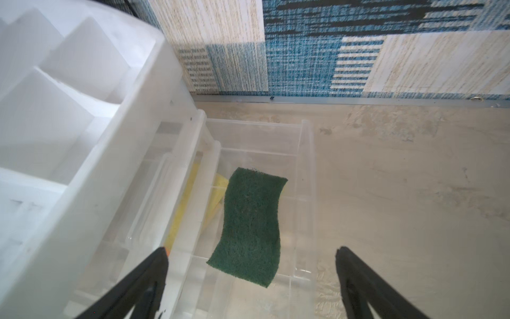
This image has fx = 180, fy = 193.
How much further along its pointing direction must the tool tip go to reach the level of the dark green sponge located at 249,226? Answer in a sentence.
Counting only the direction the gripper points, the dark green sponge located at 249,226 is ahead of the jaw tips by 8.4 centimeters.

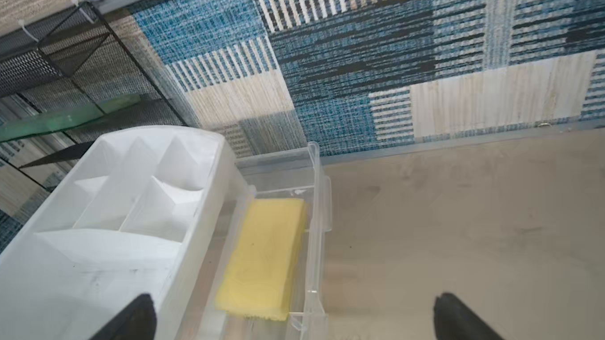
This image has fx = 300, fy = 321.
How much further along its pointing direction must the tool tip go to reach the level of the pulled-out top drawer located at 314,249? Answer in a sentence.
Counting only the direction the gripper points, the pulled-out top drawer located at 314,249 is ahead of the jaw tips by 15.6 centimeters.

